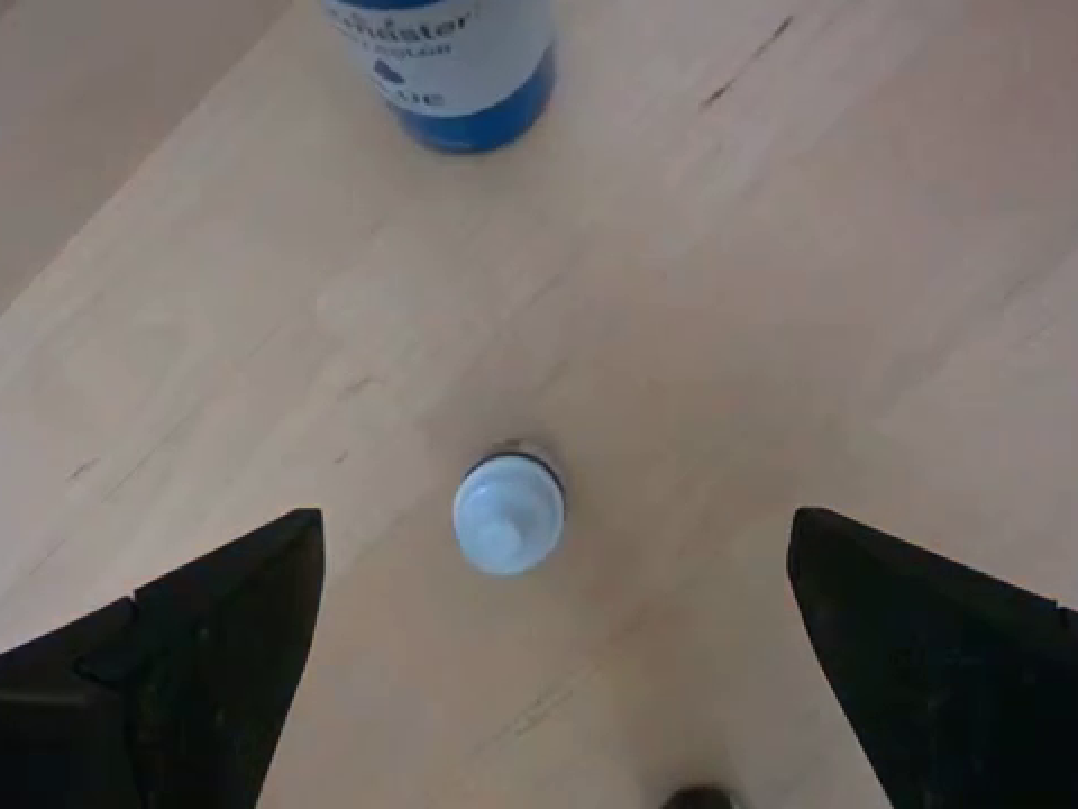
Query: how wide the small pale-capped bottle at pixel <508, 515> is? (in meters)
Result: 0.018 m
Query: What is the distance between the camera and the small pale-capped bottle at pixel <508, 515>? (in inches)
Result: 4.4 in
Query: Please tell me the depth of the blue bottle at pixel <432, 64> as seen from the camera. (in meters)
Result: 0.104 m
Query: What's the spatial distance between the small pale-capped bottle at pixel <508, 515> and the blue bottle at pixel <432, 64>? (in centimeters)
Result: 6.7 cm
